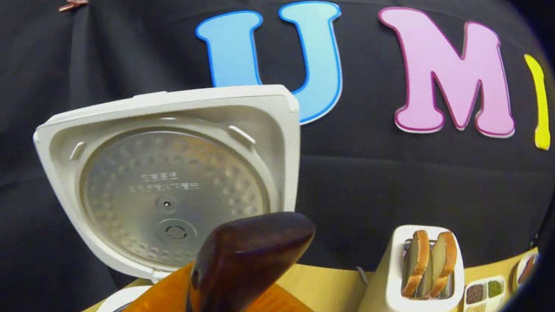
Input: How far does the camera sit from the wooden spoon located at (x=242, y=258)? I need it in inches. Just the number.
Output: 2.5
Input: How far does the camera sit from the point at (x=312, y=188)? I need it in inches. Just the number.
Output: 20.0
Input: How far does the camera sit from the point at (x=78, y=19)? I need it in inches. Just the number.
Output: 16.2
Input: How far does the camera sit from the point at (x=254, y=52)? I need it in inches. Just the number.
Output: 17.9
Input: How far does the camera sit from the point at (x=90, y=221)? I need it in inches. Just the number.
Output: 7.2
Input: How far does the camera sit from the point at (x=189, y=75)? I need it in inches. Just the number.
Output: 19.0
